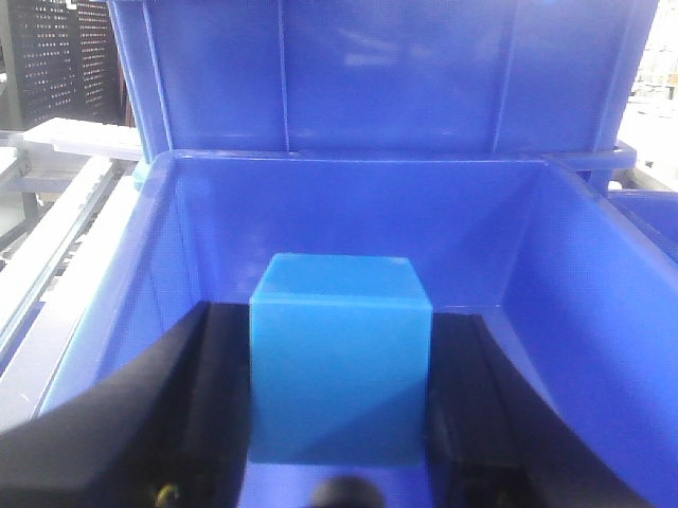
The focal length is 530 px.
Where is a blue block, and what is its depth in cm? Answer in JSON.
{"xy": [342, 322], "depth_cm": 10.1}
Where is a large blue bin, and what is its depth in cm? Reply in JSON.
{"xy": [354, 97], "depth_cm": 46.0}
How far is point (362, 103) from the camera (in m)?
0.463
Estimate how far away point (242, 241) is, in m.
0.470
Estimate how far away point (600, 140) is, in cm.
51.5
